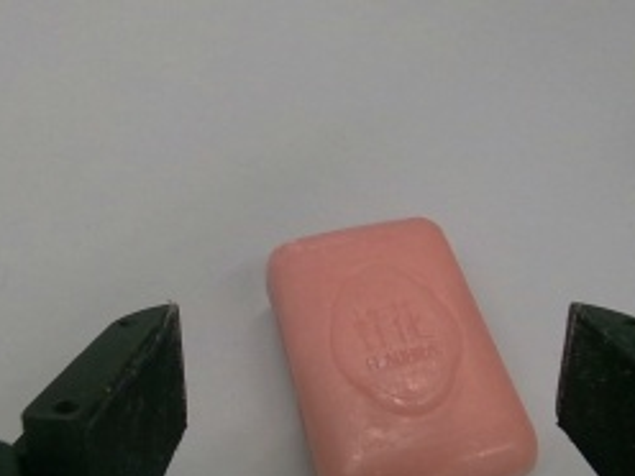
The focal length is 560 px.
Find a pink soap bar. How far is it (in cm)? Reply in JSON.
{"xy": [418, 428], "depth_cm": 12.7}
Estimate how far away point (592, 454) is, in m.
0.091
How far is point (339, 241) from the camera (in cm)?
15.3
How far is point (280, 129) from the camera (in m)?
0.217
